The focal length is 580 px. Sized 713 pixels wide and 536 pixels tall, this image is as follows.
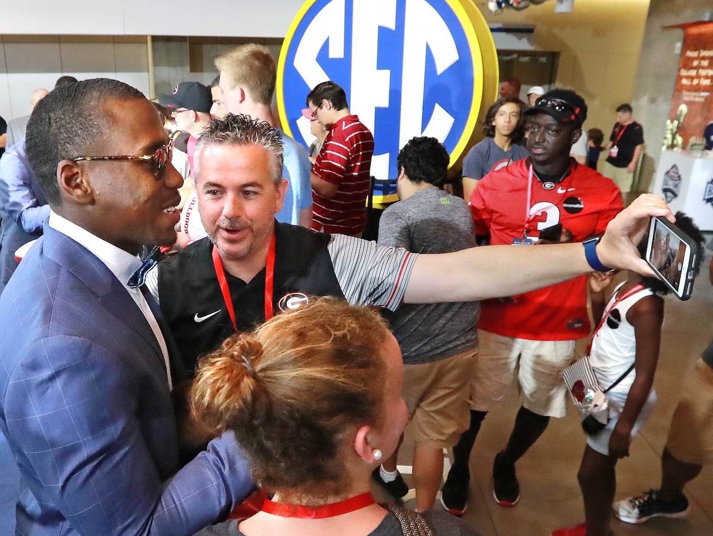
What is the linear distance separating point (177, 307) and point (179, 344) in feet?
0.32

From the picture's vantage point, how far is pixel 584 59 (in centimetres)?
1102

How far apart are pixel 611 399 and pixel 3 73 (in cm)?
898

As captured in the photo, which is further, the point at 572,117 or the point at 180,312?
the point at 572,117

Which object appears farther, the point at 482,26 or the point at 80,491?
the point at 482,26

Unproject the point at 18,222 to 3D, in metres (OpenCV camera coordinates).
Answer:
(-1.94, -0.26, 3.30)

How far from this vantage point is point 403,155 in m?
2.52

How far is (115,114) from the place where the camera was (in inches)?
40.9

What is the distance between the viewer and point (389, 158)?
9.69 ft

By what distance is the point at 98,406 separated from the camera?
0.86 m

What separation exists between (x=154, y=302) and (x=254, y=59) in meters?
1.72

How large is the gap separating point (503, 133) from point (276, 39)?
17.9 ft

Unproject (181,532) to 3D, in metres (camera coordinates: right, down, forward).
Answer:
(-0.29, 0.43, 0.94)

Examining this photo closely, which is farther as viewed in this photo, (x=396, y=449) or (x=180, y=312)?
(x=396, y=449)

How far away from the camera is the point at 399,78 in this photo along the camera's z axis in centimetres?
248

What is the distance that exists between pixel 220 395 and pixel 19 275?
0.48 m

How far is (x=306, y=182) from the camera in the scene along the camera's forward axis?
261 cm

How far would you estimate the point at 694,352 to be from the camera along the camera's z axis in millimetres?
4461

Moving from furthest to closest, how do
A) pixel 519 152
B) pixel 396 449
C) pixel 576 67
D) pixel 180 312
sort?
1. pixel 576 67
2. pixel 519 152
3. pixel 396 449
4. pixel 180 312

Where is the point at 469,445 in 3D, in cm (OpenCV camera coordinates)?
(56, 88, 285)

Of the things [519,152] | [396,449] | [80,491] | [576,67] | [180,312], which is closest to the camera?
[80,491]

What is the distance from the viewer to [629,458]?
3.14 m

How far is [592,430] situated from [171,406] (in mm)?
1746
